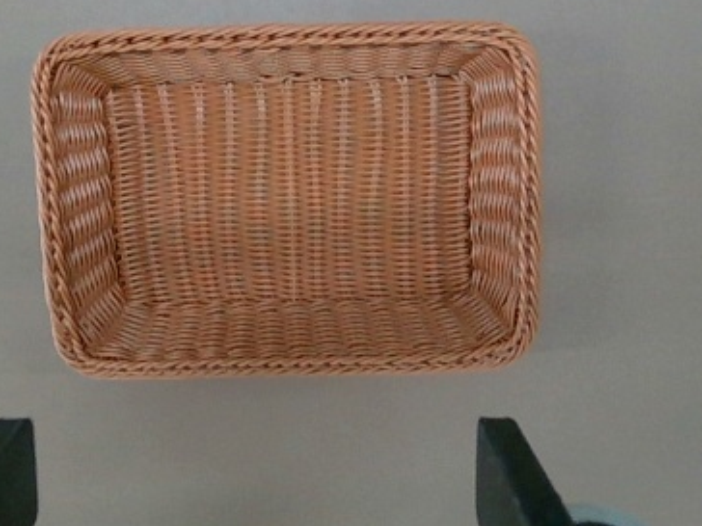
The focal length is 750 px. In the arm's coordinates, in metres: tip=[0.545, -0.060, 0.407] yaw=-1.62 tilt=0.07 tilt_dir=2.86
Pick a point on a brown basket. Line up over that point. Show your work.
Brown basket: pixel (270, 197)
Spot straight below the gripper: (299, 153)
Gap right in the image ≈ -0.022 m
Gap up in the image ≈ -0.033 m
Image right, in the arm's axes = (cos(yaw), sin(yaw)) = (cos(-1.62), sin(-1.62)) = (-0.049, -0.999)
Image up, in the arm's axes = (-sin(yaw), cos(yaw)) = (0.999, -0.049)
Move = gap right × image right + gap up × image up = -0.022 × (-0.049, -0.999) + (-0.033) × (0.999, -0.049) = (-0.032, 0.024) m
Target = tip + move = (0.545, -0.060) + (-0.032, 0.024) = (0.513, -0.036) m
Distance to move = √((-0.032)² + 0.024²) = 0.040 m
Lined up to begin with (within 0.02 m)? 0.040 ≥ 0.02, so no
